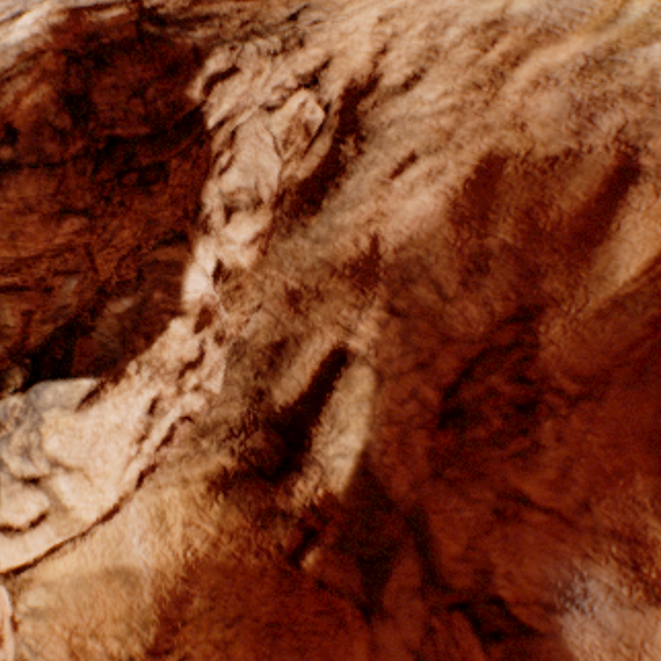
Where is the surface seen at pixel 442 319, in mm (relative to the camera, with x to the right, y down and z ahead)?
(1187, -133, 7467)

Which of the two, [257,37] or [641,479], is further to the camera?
[257,37]

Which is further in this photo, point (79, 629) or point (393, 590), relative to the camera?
point (393, 590)

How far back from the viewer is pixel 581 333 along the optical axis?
721cm

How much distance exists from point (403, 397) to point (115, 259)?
13.8ft

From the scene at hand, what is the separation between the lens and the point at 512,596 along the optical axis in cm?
722

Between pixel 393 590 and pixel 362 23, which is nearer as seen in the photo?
pixel 393 590

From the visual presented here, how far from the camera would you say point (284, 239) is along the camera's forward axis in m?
7.87

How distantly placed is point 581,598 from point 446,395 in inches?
93.9

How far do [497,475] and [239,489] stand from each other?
2.76m

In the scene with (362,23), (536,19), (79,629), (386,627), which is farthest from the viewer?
(362,23)

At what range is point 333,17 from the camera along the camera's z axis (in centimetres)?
969

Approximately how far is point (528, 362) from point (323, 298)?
2302mm

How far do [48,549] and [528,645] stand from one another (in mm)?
5099

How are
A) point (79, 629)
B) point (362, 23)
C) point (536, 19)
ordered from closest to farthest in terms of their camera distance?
point (79, 629) → point (536, 19) → point (362, 23)

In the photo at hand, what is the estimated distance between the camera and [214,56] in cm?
918

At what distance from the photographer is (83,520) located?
6.91m

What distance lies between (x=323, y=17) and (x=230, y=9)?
1.40 m

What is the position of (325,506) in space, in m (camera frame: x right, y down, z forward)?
(-0.09, 1.86, 7.10)

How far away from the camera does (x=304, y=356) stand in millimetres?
7703

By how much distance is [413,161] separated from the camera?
25.0ft

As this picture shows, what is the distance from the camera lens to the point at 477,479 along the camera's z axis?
7.36 m

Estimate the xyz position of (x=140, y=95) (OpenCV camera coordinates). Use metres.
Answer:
(-2.72, -3.36, 9.00)
